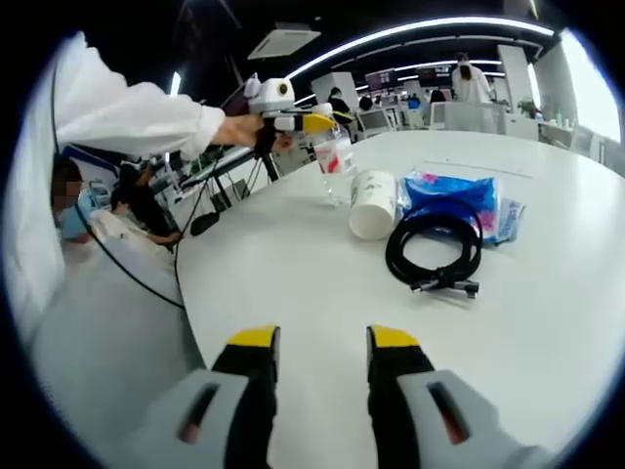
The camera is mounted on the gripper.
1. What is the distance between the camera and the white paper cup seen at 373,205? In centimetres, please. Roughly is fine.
About 22cm.
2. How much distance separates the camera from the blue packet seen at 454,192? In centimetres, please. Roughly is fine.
About 21cm.
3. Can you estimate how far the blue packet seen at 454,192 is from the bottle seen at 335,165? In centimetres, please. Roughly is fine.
About 18cm.
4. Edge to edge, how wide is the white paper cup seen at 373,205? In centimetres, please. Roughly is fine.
About 6cm.
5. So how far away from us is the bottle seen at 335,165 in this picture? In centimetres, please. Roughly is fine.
About 30cm.
